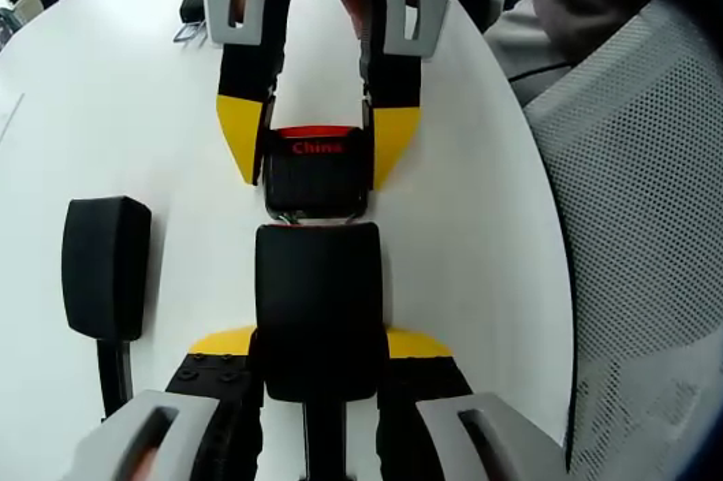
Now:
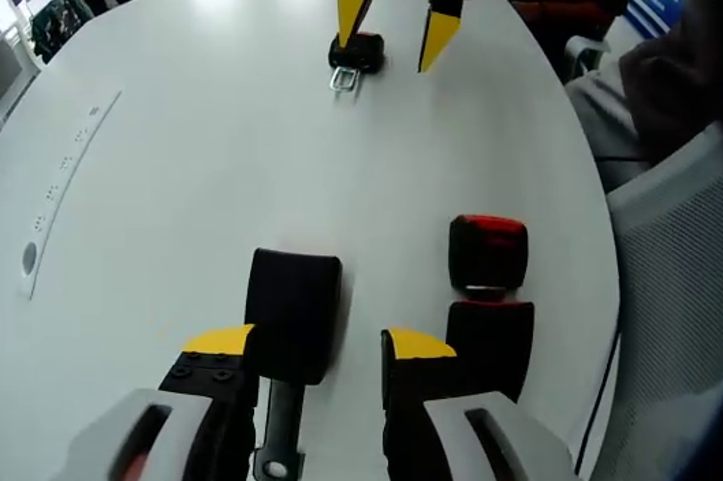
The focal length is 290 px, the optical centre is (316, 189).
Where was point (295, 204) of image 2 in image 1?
[128, 159]
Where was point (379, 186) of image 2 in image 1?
[206, 126]
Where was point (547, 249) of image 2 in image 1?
[435, 174]
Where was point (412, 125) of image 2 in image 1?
hidden
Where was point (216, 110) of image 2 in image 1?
[85, 89]
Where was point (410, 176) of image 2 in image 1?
hidden
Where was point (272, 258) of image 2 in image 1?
[83, 209]
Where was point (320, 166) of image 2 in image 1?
[154, 118]
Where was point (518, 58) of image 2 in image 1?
out of view
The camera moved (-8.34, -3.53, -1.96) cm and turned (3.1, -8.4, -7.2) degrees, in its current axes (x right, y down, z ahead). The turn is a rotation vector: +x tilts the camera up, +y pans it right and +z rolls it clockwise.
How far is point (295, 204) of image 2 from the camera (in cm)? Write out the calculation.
Match in image 1: (128, 159)
Lens distortion: too large to triangulate
Depth by eye ≈ 20.2 cm
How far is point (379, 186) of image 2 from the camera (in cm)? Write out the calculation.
Match in image 1: (206, 126)
Lens distortion: too large to triangulate
Depth by eye ≈ 20.2 cm
